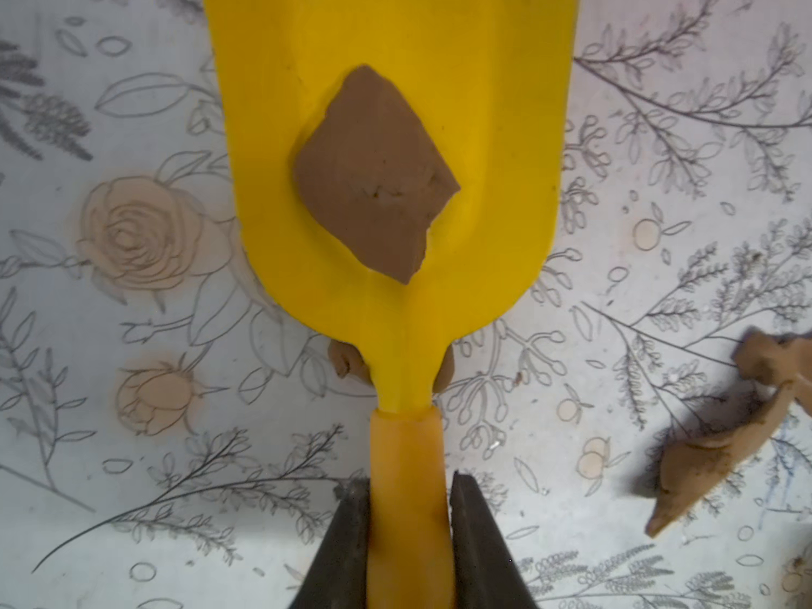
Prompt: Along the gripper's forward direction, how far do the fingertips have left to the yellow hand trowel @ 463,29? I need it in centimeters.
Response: 3.5 centimeters.

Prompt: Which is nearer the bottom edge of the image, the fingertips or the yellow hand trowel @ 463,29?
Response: The fingertips are closer to the bottom edge than the yellow hand trowel @ 463,29.

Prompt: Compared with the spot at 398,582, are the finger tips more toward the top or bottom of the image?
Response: The finger tips are nearer the top of the image than the spot at 398,582.

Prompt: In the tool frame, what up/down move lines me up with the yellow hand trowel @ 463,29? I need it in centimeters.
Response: It's 9.9 centimeters up in the gripper's frame.

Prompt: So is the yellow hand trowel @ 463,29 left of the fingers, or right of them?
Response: From what I can see, right.

